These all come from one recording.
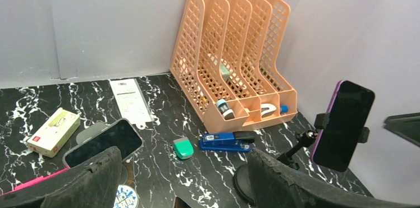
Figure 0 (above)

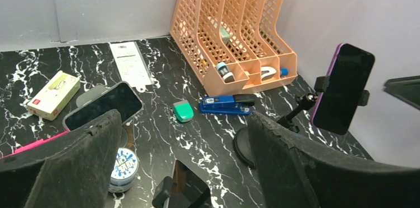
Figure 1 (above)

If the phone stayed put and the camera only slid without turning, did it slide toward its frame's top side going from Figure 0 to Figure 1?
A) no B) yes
A
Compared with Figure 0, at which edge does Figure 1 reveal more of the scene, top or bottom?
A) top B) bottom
B
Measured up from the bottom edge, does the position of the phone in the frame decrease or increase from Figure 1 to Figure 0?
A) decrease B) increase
A
